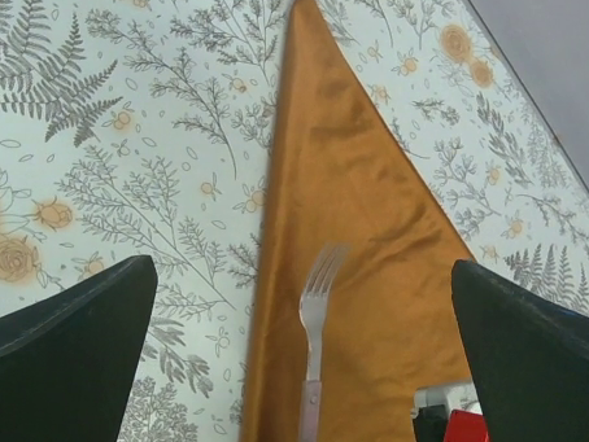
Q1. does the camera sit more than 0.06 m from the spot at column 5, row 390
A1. Yes

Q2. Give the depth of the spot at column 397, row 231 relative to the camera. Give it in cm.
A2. About 45.0 cm.

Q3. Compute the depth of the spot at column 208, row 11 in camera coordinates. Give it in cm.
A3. Depth: 40.5 cm.

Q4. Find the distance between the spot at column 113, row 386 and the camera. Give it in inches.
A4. Looks like 4.8 in.

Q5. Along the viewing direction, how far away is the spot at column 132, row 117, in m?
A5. Its depth is about 0.374 m.

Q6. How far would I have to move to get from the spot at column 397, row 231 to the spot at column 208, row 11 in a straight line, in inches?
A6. Looks like 9.6 in.

